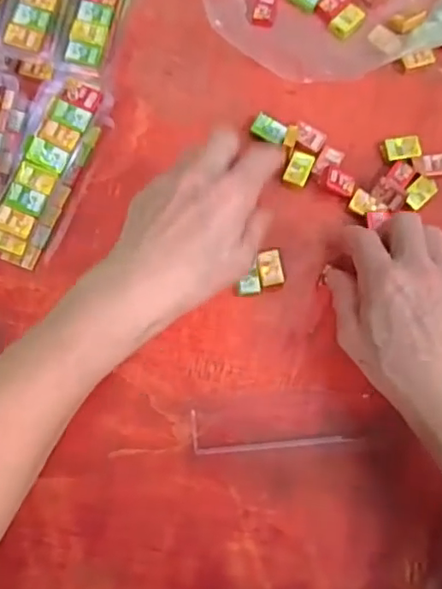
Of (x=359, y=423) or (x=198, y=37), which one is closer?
(x=359, y=423)

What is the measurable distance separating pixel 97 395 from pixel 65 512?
0.263 ft

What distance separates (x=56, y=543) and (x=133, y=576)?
0.182 ft

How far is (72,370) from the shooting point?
0.293 m

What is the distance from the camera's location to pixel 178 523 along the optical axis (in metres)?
0.369

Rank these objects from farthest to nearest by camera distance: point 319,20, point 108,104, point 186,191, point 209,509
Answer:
point 319,20
point 108,104
point 209,509
point 186,191

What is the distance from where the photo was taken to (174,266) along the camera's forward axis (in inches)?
12.26

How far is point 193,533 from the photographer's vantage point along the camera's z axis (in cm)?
36.8

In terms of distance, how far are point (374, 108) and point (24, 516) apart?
0.396 meters

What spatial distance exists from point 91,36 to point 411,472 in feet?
1.276

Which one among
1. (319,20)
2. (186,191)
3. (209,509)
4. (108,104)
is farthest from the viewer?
(319,20)

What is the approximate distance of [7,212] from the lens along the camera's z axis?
38.4 centimetres

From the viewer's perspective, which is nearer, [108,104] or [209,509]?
[209,509]

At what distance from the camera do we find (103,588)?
0.354m

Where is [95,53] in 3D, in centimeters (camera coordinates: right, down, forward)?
(-9.3, -17.5, 43.2)

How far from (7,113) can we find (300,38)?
0.234 m

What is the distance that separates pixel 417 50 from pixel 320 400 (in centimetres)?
28.4

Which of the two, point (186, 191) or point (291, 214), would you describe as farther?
point (291, 214)

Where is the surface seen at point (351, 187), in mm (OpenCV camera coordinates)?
(97, -77, 432)

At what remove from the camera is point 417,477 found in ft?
1.264

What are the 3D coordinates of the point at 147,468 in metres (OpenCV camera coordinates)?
(-0.050, 0.119, 0.377)

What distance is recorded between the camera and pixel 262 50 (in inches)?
18.30

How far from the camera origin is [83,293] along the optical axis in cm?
30.7
